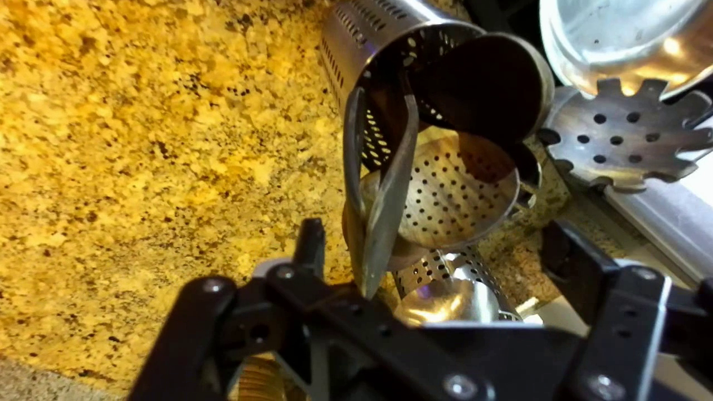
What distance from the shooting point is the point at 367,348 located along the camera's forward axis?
8.1 centimetres

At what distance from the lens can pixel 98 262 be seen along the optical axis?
510 mm

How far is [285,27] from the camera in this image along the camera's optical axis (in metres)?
0.399

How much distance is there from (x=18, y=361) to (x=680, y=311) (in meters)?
0.754

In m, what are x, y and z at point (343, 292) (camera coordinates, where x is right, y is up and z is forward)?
(-0.004, -0.022, 0.098)

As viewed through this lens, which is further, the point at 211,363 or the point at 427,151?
the point at 427,151

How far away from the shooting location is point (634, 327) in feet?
0.283

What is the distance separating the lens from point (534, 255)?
601 millimetres

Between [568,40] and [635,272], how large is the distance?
0.381 m

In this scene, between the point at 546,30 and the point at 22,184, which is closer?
the point at 546,30

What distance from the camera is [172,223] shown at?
498mm

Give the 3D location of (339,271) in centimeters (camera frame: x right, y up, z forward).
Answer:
(-2.9, -10.2, 59.7)

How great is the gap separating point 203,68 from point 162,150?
0.104 m

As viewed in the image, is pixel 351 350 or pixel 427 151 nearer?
pixel 351 350

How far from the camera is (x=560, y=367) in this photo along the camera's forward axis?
8.3 centimetres

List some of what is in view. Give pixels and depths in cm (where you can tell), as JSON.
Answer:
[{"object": "dark spoon", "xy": [484, 83]}, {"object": "toothed grey pasta fork", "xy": [618, 136], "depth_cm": 23.2}]

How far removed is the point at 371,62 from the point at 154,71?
0.827 feet

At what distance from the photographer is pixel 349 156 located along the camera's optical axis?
0.199 metres
